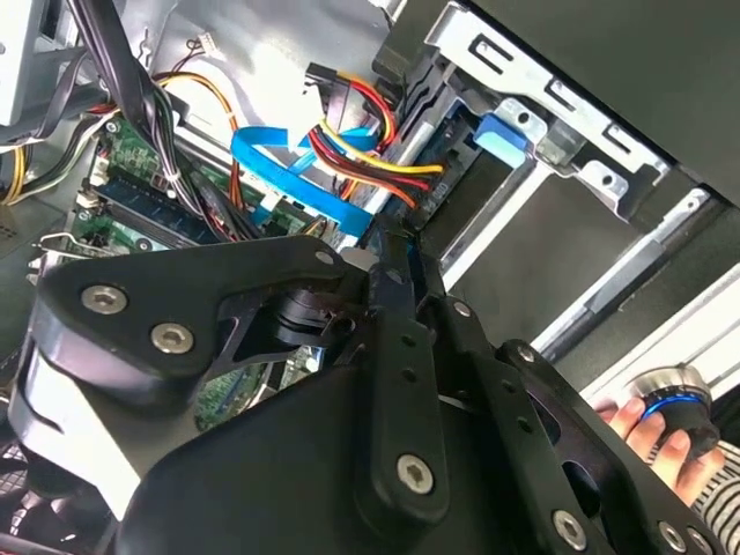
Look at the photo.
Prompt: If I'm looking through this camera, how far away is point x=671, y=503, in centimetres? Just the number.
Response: 8.6

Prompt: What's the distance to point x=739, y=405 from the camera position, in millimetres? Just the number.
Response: 658

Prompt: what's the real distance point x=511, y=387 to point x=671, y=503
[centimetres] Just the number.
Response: 3.6

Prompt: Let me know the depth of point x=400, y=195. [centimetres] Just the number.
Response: 15.6

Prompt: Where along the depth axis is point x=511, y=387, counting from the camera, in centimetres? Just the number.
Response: 9.4

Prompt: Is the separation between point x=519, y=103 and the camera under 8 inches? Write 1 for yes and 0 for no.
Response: 1

